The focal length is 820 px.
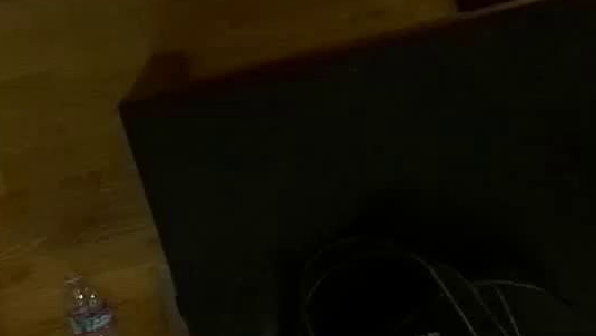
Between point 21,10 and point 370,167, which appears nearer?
point 370,167

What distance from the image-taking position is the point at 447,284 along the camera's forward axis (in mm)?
913

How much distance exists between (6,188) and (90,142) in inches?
6.05

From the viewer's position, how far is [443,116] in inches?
35.76

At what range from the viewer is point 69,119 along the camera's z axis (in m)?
1.30

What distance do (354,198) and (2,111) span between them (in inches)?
25.37

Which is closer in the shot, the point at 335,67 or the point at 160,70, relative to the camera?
the point at 335,67

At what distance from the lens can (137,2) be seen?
1.26 m

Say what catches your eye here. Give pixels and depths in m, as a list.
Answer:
- floor bottle [95,329]: 1.382 m

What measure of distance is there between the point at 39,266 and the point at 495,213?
0.78m

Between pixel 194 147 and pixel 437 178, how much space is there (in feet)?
0.90

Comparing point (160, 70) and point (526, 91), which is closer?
point (526, 91)

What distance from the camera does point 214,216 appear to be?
0.92 metres

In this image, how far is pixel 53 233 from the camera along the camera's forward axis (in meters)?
1.34

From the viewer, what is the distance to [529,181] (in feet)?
3.06

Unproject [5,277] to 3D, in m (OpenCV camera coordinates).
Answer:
(-0.479, 0.181, 1.357)

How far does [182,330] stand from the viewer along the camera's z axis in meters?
1.40

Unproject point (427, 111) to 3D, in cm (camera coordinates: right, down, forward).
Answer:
(14.4, -6.2, 90.6)
